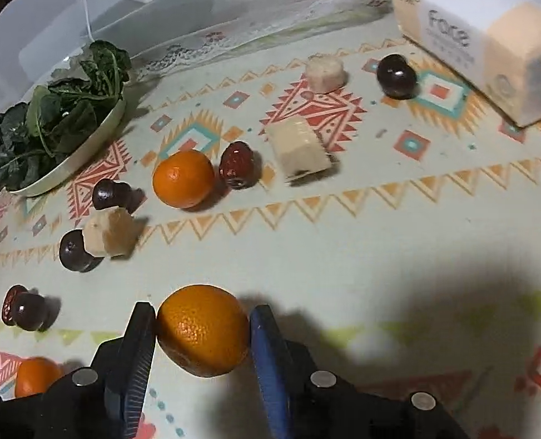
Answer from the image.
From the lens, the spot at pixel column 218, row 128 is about 24.4 centimetres away.
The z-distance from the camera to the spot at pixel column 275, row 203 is 18.5 centimetres.
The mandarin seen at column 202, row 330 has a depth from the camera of 10.7 centimetres.
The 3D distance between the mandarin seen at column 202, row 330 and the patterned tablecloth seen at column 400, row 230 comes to 10.0 centimetres.
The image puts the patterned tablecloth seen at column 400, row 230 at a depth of 15.3 centimetres.
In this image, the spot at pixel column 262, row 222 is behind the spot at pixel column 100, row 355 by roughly 10.0 centimetres.
